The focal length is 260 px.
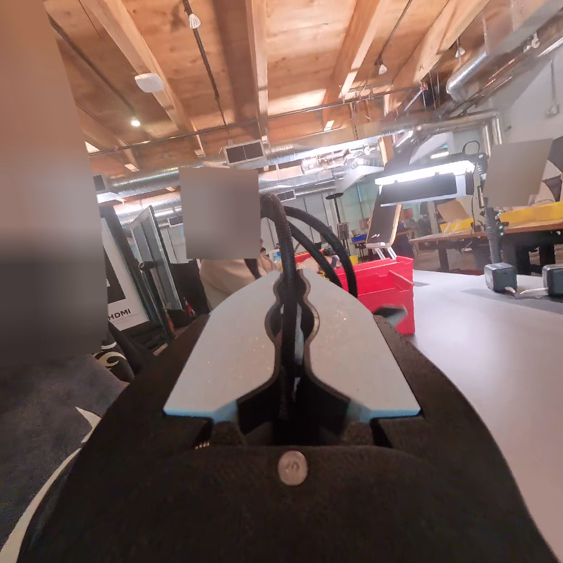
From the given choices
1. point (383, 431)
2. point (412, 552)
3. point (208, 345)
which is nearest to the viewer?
point (412, 552)

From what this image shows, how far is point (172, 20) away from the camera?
9.125ft

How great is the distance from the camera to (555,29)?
9.598 ft

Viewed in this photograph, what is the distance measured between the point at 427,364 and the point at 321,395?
0.034 metres

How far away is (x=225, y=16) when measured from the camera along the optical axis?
112.37 inches

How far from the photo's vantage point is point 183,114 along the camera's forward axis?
401.2 cm

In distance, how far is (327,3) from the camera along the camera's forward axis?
294.0 centimetres

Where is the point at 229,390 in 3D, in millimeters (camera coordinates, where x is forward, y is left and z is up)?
(68, 13, -29)

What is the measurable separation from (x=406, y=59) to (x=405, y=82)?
0.293 meters

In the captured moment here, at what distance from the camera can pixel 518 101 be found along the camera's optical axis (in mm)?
4381

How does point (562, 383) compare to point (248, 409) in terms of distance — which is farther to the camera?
point (562, 383)

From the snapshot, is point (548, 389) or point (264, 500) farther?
point (548, 389)

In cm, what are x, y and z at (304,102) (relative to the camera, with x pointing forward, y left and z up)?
(476.4, -42.3, 319.1)

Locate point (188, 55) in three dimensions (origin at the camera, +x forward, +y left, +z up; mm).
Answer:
(3250, 1099, 2683)

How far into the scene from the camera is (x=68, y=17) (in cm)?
255.6

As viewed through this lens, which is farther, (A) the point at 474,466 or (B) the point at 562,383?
(B) the point at 562,383

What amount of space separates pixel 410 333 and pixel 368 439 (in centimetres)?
51.8

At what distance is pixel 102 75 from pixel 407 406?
4.583 metres

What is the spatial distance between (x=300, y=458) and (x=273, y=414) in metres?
0.027

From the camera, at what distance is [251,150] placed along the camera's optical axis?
15.072 feet

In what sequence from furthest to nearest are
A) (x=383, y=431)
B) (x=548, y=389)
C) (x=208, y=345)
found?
(x=548, y=389), (x=208, y=345), (x=383, y=431)

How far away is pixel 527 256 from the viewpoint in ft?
7.022

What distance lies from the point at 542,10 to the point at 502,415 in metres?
4.252
